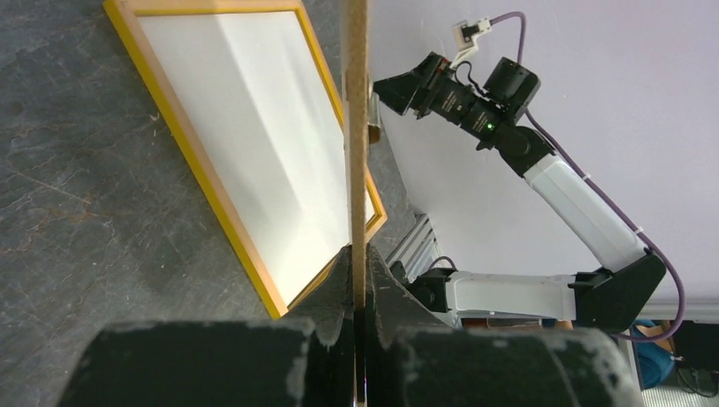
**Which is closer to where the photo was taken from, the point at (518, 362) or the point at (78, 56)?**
I'd say the point at (518, 362).

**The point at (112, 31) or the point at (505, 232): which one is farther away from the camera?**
My answer is the point at (505, 232).

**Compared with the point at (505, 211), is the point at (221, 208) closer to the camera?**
Yes

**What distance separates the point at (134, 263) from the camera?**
The point at (134, 263) sits about 36.7cm away.

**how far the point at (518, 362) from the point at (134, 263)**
The distance is about 41.8cm.

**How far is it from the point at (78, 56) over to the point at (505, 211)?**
Looks like 80.8cm.

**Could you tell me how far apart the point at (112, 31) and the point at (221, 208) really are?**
They're about 21.8cm apart.

